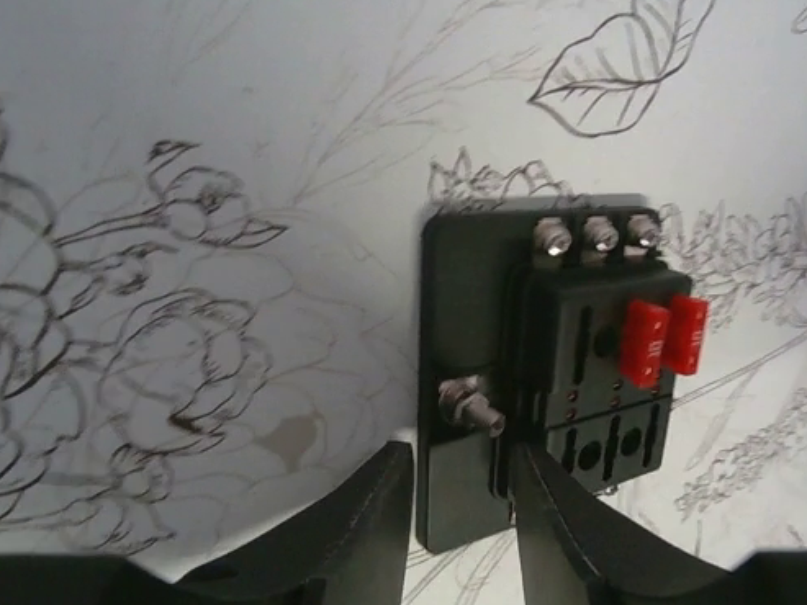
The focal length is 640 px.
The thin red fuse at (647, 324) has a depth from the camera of 5.7 inches.
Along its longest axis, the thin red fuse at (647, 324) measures 0.8 inches.
